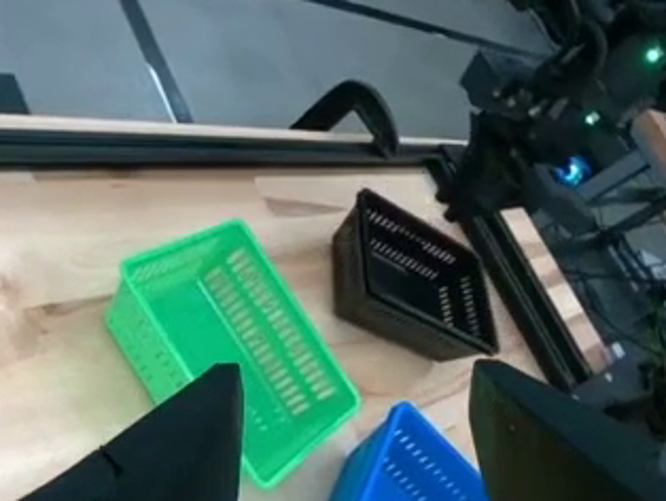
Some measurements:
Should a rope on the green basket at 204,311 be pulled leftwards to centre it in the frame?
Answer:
no
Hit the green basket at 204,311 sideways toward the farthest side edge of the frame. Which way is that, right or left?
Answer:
right
